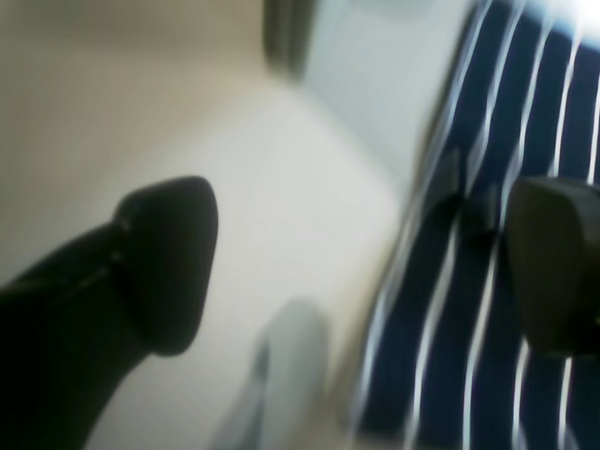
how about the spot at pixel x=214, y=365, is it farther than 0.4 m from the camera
no

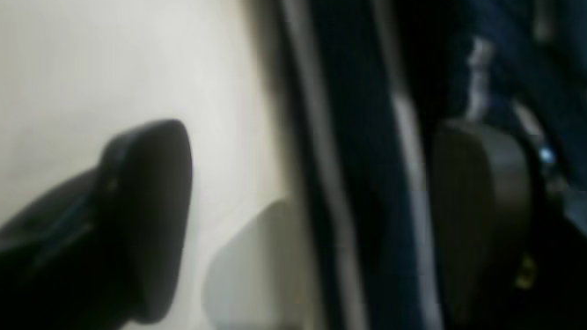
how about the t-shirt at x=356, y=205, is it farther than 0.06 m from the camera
yes

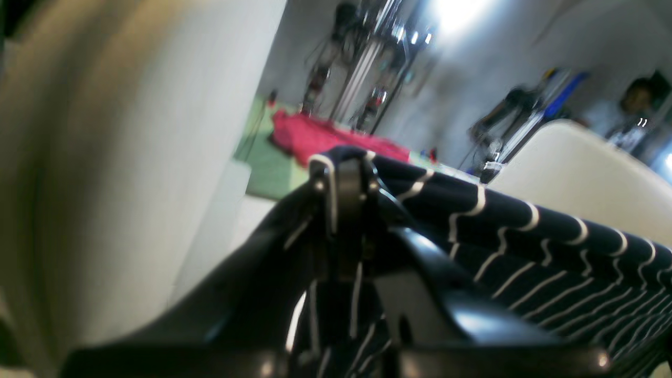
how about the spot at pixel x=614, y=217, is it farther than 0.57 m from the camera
yes

